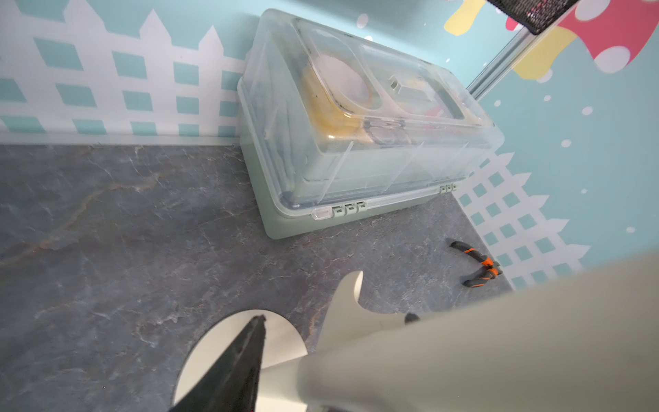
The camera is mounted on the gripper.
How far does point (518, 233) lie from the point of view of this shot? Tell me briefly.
In this image, the depth of point (518, 233) is roughly 59.7 cm.
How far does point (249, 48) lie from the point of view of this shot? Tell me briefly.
In this image, the depth of point (249, 48) is roughly 33.3 cm.
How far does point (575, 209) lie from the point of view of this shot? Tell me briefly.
In this image, the depth of point (575, 209) is roughly 50.6 cm.
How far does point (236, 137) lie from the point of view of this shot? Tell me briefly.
In this image, the depth of point (236, 137) is roughly 43.2 cm.
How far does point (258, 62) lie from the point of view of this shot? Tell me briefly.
In this image, the depth of point (258, 62) is roughly 28.6 cm.
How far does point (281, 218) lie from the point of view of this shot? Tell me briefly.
In this image, the depth of point (281, 218) is roughly 27.9 cm.
